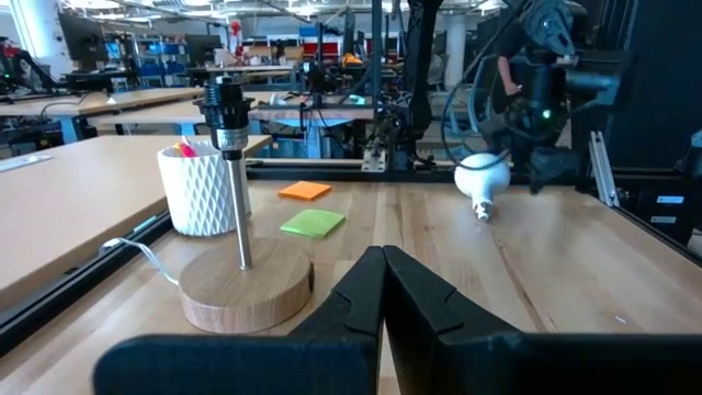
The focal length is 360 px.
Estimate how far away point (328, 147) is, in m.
2.37
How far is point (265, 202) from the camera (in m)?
0.65
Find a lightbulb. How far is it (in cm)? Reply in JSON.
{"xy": [480, 179], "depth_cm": 55.8}
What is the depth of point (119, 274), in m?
0.43
